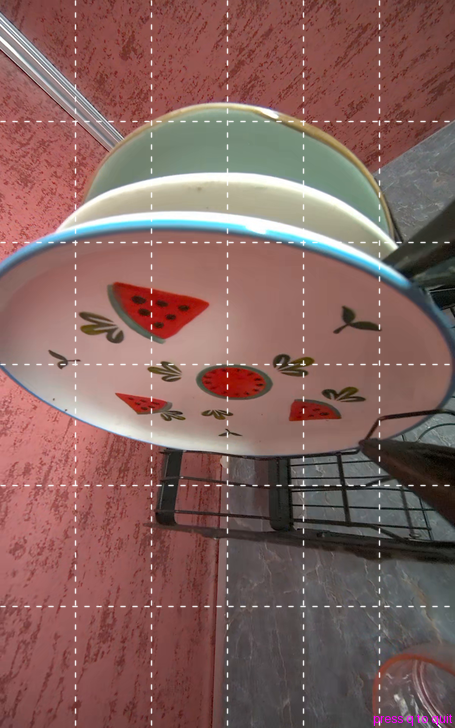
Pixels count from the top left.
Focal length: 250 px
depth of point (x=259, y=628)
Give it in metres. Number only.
0.346

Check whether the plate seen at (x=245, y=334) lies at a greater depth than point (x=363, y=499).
No.

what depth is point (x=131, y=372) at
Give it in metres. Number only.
0.142

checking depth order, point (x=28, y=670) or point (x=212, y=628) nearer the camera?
point (x=28, y=670)

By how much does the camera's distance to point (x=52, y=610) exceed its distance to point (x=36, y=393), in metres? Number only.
0.111

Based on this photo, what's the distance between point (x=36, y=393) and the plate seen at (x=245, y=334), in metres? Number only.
0.129

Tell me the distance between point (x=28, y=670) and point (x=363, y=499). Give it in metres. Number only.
0.363

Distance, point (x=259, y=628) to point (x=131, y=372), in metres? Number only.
0.417

